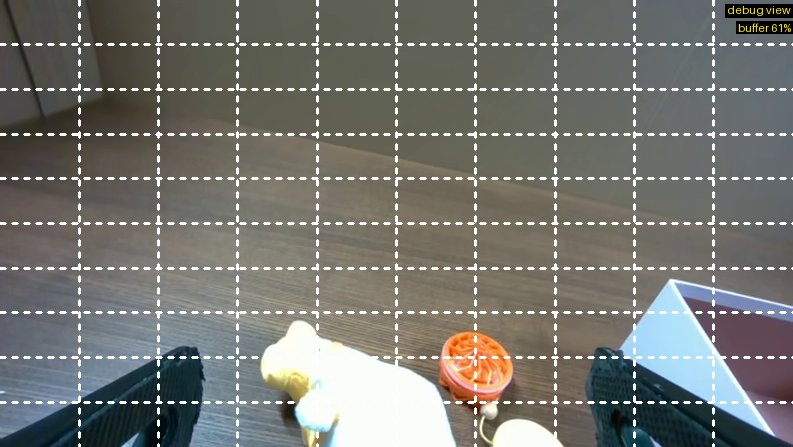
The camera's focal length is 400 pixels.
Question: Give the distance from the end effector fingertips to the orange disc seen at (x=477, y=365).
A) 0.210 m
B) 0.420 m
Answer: A) 0.210 m

